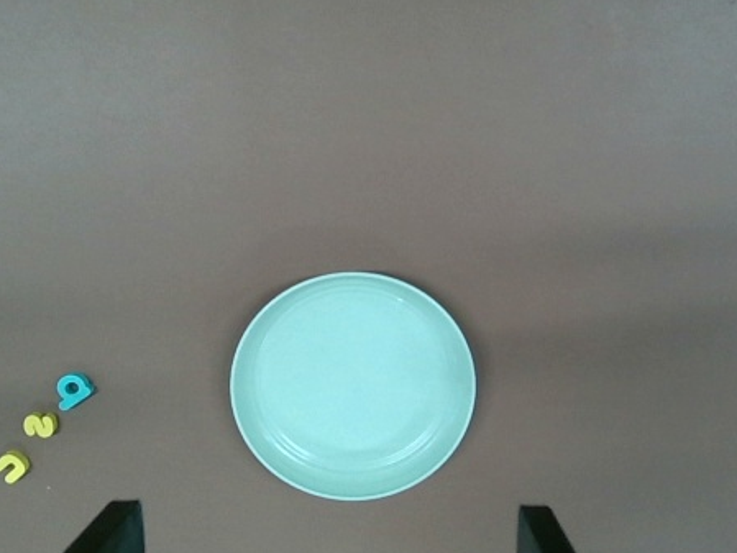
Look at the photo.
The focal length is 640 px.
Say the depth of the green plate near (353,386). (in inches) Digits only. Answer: 21.0
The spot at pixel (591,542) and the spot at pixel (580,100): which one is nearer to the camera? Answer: spot at pixel (580,100)
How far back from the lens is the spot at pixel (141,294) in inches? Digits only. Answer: 20.4
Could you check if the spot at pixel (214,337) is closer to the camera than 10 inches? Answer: No
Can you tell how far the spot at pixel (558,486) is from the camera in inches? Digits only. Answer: 22.0
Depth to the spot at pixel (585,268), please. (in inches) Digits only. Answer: 20.3
